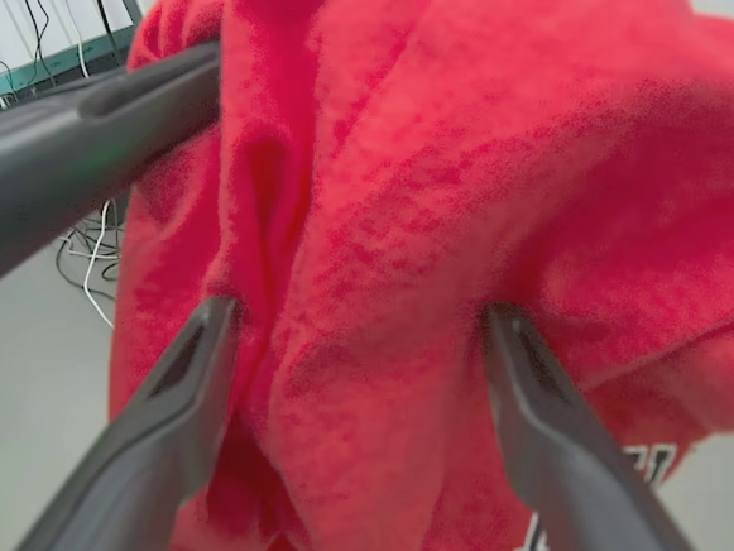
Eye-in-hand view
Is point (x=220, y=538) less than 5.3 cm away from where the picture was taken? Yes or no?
no
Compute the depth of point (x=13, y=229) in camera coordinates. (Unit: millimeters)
Approximately 93 mm.
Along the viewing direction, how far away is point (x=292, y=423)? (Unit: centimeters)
Somewhere near 9.1 cm.
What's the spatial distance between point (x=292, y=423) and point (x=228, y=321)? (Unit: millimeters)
Roughly 19 mm.
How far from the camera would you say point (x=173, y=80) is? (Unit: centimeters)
Maybe 10.2 cm.
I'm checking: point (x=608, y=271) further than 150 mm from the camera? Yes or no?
no
